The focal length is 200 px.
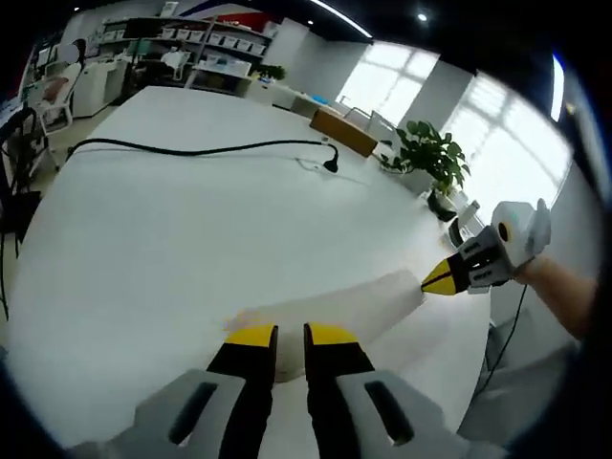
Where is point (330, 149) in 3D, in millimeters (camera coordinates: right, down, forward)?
(106, -263, 612)

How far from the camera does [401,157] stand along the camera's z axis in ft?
2.480

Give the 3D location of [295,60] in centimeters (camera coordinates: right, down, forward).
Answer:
(-6.3, -414.3, 361.8)

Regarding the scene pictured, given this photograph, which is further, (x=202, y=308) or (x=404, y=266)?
(x=404, y=266)

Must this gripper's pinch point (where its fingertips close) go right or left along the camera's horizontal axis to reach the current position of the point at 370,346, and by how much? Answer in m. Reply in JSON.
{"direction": "right", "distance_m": 0.076}

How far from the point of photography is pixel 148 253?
0.139 m

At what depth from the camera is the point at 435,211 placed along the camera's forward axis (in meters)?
0.774

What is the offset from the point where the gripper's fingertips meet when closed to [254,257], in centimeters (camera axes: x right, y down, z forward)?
(-3.9, -2.4, 6.8)

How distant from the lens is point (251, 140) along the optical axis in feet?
1.300

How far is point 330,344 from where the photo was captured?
0.083 metres

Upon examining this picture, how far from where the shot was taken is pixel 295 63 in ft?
12.087

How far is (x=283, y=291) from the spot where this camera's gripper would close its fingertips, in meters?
0.057

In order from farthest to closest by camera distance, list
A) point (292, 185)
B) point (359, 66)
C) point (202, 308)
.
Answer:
1. point (359, 66)
2. point (292, 185)
3. point (202, 308)

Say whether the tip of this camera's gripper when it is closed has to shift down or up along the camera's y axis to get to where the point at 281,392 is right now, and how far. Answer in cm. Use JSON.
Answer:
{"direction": "down", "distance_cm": 6.7}

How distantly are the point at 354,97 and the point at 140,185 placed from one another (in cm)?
394.6

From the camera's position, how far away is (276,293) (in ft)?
0.574

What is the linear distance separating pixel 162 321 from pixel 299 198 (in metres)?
0.249

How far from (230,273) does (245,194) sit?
12.1 centimetres

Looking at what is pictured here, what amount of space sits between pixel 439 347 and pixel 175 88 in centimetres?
107.4

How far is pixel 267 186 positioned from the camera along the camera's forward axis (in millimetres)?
290

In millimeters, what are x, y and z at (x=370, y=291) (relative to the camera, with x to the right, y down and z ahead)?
(87, 72, 222)

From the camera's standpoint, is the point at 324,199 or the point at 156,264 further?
the point at 324,199

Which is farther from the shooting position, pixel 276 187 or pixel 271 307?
pixel 276 187

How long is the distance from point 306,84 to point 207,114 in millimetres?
5089

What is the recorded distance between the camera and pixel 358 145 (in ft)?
2.550

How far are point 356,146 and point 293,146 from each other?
0.430 meters

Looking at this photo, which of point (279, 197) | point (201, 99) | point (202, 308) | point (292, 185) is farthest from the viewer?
point (201, 99)
